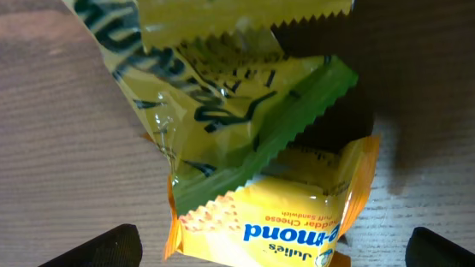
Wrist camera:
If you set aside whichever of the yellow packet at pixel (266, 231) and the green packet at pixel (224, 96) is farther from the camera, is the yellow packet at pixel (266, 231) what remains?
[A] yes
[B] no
B
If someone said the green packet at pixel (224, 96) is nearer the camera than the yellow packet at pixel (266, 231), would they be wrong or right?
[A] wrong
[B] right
B
